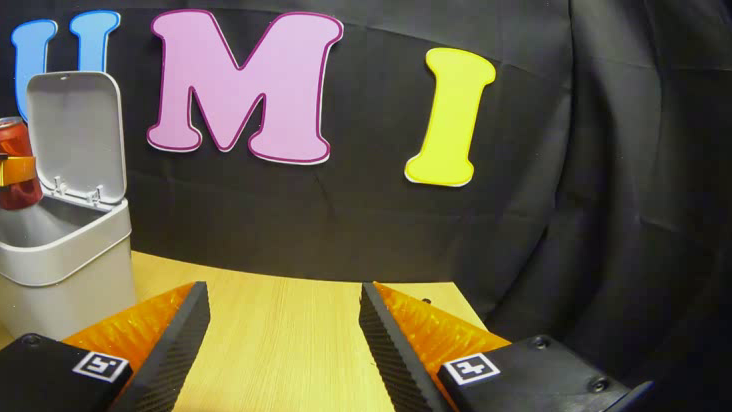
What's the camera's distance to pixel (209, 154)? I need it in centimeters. 49.8 centimeters
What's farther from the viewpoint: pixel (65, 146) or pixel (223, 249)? pixel (223, 249)
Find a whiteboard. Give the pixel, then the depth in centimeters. no whiteboard visible
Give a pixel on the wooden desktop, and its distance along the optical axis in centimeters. (281, 382), 40.3 centimeters
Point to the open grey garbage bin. (56, 272)
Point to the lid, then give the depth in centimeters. (76, 132), 26.3 centimeters
